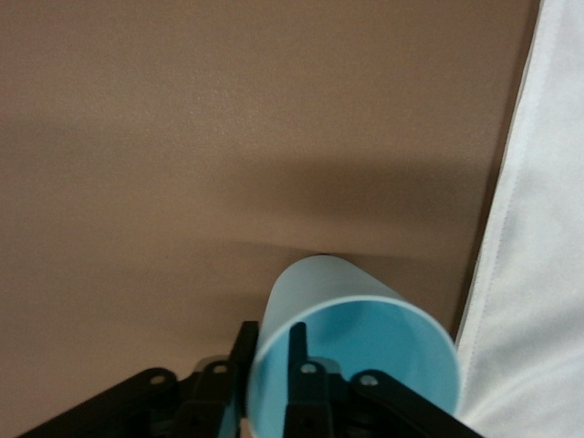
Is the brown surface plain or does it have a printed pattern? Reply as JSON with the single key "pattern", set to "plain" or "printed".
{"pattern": "plain"}
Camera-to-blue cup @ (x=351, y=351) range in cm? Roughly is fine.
20
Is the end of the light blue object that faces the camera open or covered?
The end facing the camera is open.
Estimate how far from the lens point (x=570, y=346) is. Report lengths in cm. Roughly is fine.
21
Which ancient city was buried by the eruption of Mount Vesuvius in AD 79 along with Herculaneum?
Pompeii was buried by the eruption along with Herculaneum.
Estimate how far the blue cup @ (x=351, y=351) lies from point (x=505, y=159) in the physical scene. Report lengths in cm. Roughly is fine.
13
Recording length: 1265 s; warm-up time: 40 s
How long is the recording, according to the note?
1265 s
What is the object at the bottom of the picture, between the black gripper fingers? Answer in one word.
Cup
